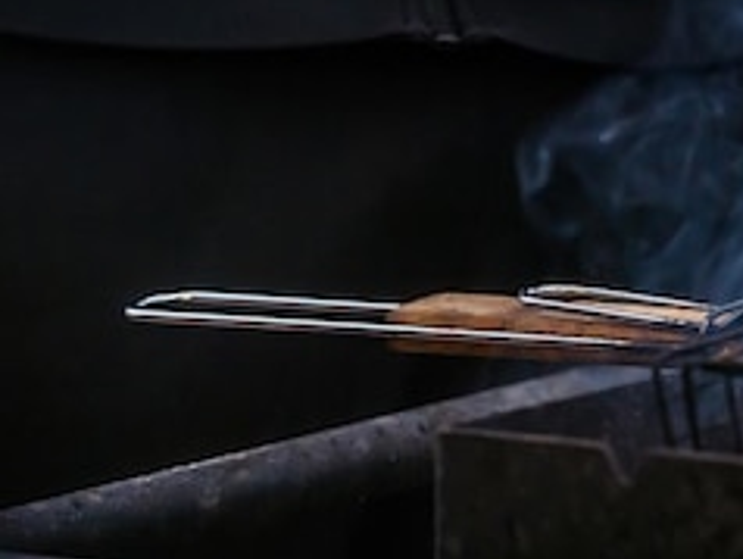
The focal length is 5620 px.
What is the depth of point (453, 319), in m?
1.697
